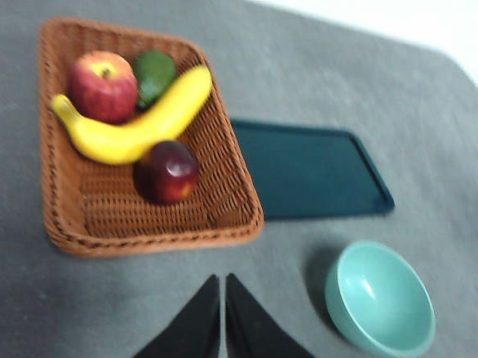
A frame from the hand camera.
- plum (x, y): x=170, y=170
